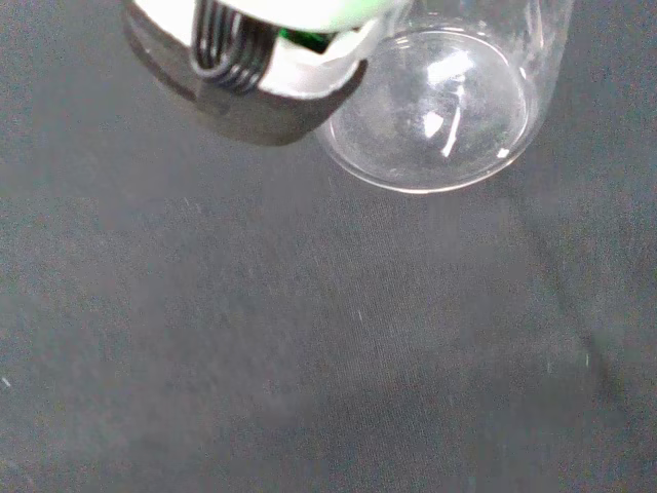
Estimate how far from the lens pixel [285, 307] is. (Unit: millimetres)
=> 214 mm
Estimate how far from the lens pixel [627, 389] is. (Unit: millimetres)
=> 186 mm
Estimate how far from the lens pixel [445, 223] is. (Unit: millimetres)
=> 225 mm
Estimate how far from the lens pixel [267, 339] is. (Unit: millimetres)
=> 208 mm
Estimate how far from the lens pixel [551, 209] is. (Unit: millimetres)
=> 222 mm
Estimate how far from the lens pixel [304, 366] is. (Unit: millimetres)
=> 202 mm
